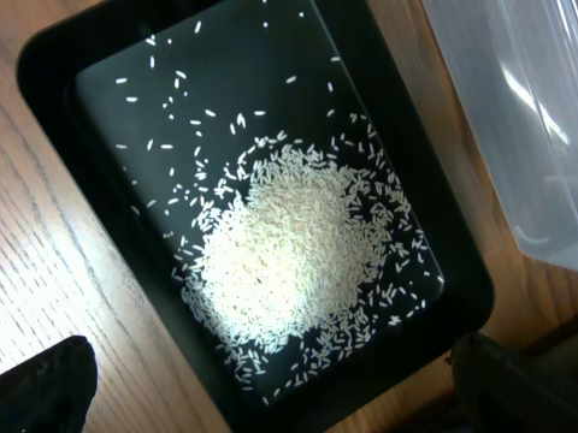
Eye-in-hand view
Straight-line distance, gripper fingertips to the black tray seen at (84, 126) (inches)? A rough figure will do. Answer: 8
